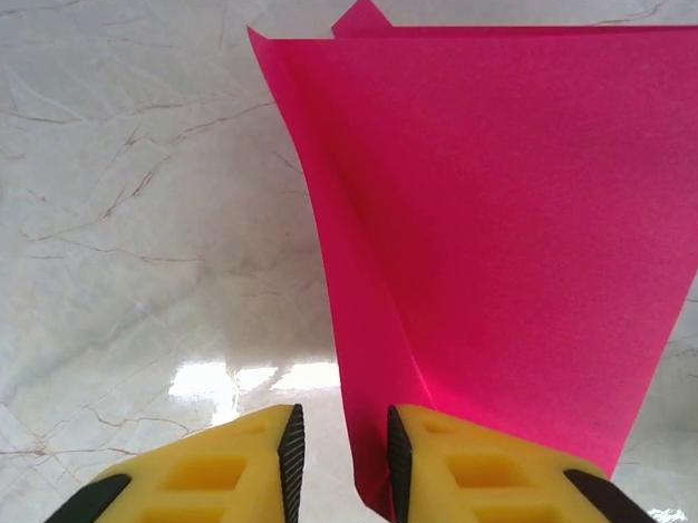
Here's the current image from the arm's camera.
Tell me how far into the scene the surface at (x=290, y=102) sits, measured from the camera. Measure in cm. It's roughly 10.7 cm from the lens.
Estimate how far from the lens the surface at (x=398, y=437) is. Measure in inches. It's roughly 3.2 in from the lens.
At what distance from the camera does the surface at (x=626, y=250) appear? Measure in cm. The depth is 12.6 cm.
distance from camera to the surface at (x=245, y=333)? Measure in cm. Looks like 11.9 cm.
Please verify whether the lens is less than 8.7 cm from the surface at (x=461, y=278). Nope
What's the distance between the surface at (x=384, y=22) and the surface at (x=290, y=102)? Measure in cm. It comes to 3.0 cm.
